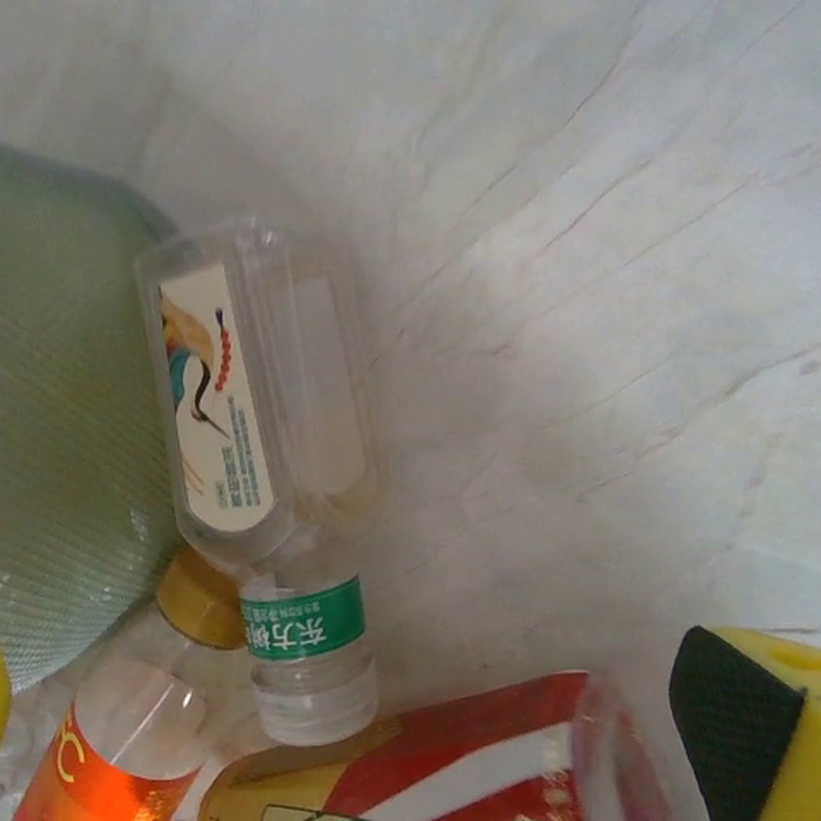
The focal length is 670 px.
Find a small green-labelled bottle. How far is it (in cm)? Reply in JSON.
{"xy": [300, 642], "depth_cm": 20.6}
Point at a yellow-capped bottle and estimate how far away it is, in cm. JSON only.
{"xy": [132, 719], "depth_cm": 24.4}
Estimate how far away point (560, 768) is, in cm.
15.9
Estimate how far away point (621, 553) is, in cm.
20.1
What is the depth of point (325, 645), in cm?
20.7
